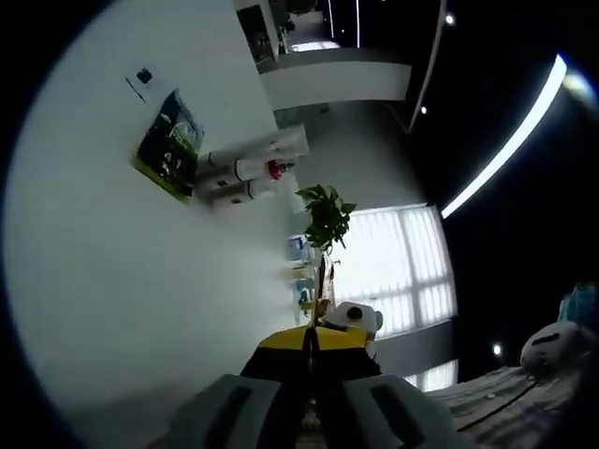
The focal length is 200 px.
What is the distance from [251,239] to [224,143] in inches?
9.86

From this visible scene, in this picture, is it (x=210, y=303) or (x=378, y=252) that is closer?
(x=210, y=303)

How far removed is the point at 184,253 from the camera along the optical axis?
235mm

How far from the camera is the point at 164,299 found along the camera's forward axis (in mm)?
178

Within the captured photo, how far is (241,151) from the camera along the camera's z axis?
259mm

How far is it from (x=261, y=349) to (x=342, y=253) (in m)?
2.45

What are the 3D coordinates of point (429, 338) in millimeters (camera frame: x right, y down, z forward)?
(1616, 1351, 2036)

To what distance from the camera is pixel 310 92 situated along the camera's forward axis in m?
2.16

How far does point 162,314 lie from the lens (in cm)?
16.9

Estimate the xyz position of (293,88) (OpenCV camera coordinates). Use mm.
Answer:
(-198, -1972, 2075)

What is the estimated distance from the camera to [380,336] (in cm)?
214.2

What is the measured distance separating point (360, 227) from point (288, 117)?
7.742ft

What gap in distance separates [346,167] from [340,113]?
1.25 m

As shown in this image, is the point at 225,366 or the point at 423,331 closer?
the point at 225,366

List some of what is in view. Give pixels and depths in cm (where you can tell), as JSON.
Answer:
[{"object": "white table", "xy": [112, 309]}, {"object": "bottles", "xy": [241, 170], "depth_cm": 25.9}, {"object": "green packet", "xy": [170, 145], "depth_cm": 20.2}]

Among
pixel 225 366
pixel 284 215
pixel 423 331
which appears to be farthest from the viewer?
pixel 423 331

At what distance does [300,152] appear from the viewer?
29.1cm

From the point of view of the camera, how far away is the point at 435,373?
186.0 cm
